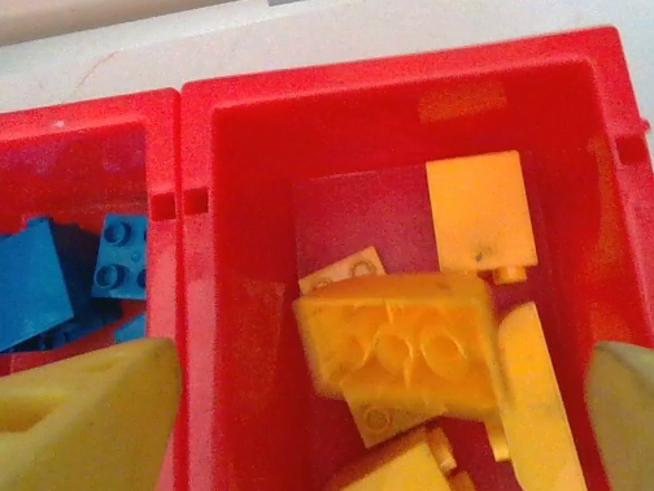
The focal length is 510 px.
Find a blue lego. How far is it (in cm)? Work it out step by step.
Pixel: (122, 253)
Endpoints: (119, 214), (119, 298)
Size in the image = 298 - 214 = 84 px
Real size ≈ 3.1 cm
Depth = focal length · real size / size in the image = 510 · 3.1 / 84 = 18.8 cm
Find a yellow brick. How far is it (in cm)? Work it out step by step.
Pixel: (476, 192)
Endpoints: (473, 157), (489, 268)
Size in the image = √((489 - 473)² + (268 - 157)²) = 112 px
Real size ≈ 3.8 cm
Depth = focal length · real size / size in the image = 510 · 3.8 / 112 = 17.3 cm
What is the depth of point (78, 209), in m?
0.208
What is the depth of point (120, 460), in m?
0.074
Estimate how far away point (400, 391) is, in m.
0.149
